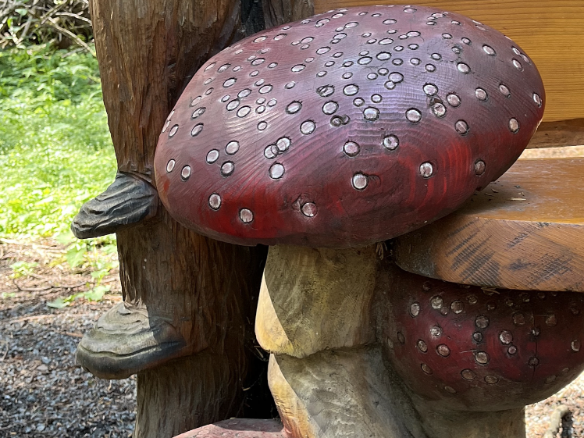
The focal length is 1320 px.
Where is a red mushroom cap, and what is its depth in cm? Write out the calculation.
Position in the image: (346, 128)
Edge pixels: (158, 173), (541, 83)
Span in the image = √((541 - 158)² + (173 - 83)²) = 393 px
True span ≈ 36.0 cm
Distance = focal length × true span / span in the image = 1320 × 36.0 / 393 = 120.9 cm
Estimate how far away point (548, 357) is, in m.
1.31
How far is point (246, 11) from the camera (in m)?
1.48
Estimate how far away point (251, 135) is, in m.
1.20
